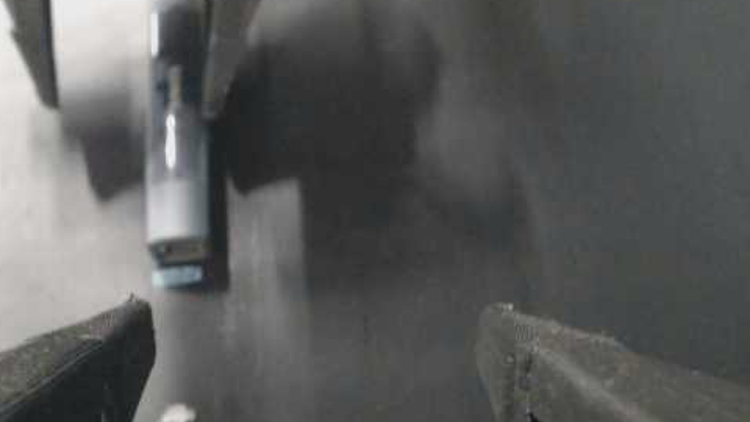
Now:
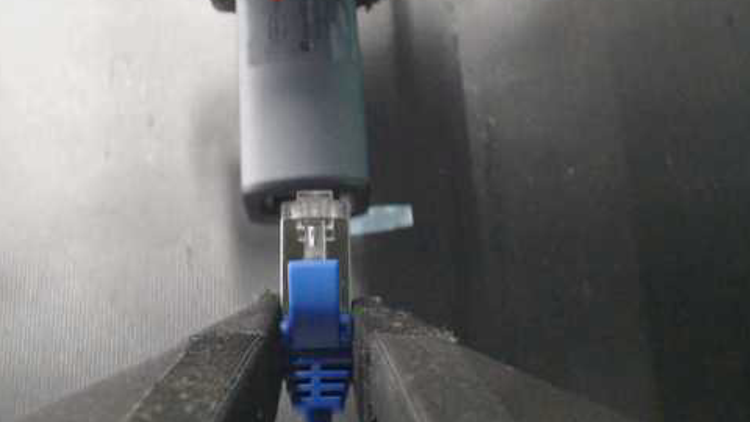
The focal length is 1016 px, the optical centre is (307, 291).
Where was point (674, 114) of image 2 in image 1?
[369, 211]
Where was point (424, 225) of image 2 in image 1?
[207, 279]
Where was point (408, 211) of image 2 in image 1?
[198, 270]
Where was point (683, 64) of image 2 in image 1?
[376, 180]
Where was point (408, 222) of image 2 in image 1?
[197, 277]
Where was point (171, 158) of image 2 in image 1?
[42, 236]
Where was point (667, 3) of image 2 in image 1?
[369, 141]
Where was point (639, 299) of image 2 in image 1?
[340, 324]
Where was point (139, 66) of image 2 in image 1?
[23, 175]
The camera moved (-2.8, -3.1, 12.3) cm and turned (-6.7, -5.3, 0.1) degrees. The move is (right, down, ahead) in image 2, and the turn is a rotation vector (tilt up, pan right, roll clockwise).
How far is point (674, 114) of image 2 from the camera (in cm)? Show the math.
Same point in image 1: (369, 211)
Lens distortion: small
Without the rotation = (369, 211) rotated by (6.7, 5.3, -0.1) degrees = (466, 88)
Disparity in x = 466 − 674 = -208 px
Pixels from centre = 466 − 307 = 159 px
Depth = (focal length × move right − pixels from centre × move ahead) ÷ disparity = (1016 × (-2.8) − 159 × 12.3) ÷ (-208) = (-2844.8 − 1955.7) ÷ (-208) = -4800.5 ÷ (-208) = 23.1 cm
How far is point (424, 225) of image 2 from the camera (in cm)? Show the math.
Same point in image 1: (207, 279)
Lens distortion: small
Without the rotation = (207, 279) rotated by (6.7, 5.3, -0.1) degrees = (301, 160)
Disparity in x = 301 − 424 = -123 px
Pixels from centre = 301 − 307 = -6 px
Depth = (focal length × move right − pixels from centre × move ahead) ÷ disparity = (1016 × (-2.8) − (-6) × 12.3) ÷ (-123) = (-2844.8 − (-73.8)) ÷ (-123) = -2771 ÷ (-123) = 22.5 cm
